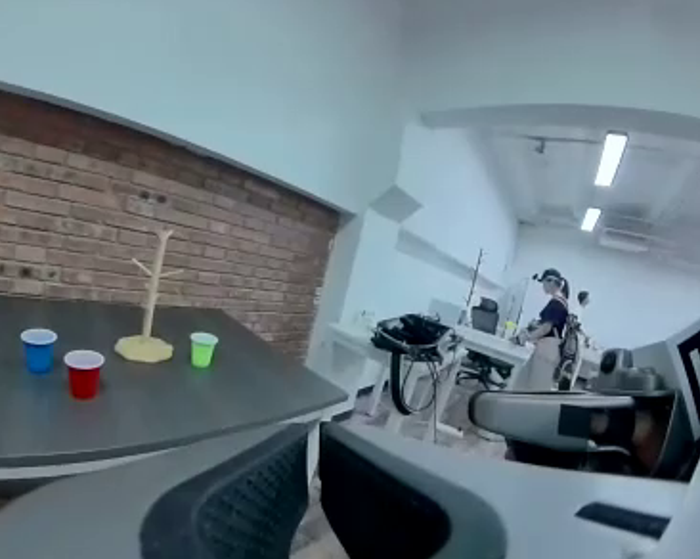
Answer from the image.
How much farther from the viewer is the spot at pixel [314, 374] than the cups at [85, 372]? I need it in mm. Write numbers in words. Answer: Five hundred twelve millimetres
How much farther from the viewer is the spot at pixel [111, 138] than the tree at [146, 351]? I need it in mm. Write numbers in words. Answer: One hundred thirty-nine millimetres
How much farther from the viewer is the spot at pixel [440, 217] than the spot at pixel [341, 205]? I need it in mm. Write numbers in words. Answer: One thousand fifty-three millimetres
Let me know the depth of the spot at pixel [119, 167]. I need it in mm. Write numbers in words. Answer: Eight hundred fifty-four millimetres
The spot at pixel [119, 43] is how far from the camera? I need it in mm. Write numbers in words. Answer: Six hundred thirty-two millimetres
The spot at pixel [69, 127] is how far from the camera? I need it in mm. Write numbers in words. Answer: Six hundred seventy-three millimetres
